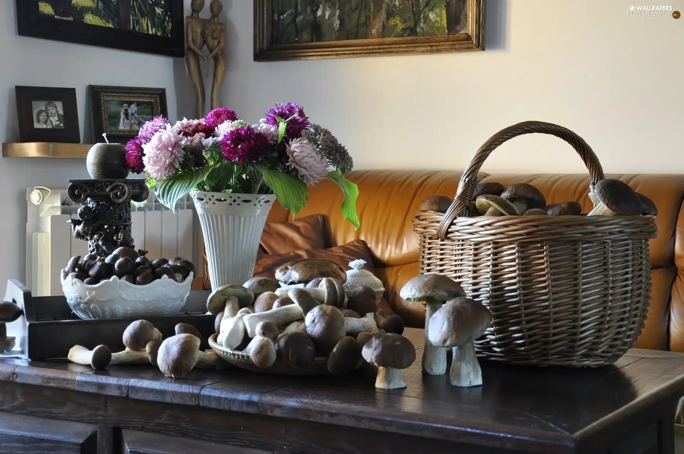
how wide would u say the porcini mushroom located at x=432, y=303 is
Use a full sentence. The physical width of the porcini mushroom located at x=432, y=303 comes out to 0.10 metres.
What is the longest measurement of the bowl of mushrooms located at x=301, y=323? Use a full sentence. Measured end to end, the bowl of mushrooms located at x=301, y=323 is approximately 0.31 metres.
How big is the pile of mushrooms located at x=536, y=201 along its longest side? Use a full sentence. The overall length of the pile of mushrooms located at x=536, y=201 works out to 0.40 metres.
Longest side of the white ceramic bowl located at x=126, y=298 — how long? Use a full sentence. Physically, the white ceramic bowl located at x=126, y=298 is about 0.21 metres in length.
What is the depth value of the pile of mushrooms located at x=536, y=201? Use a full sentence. From where the picture was taken, the pile of mushrooms located at x=536, y=201 is about 2.10 metres away.
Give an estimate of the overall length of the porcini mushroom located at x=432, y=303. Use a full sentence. The estimate for the length of the porcini mushroom located at x=432, y=303 is 0.16 metres.
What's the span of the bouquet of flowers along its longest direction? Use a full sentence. Physically, the bouquet of flowers is about 0.44 metres in length.
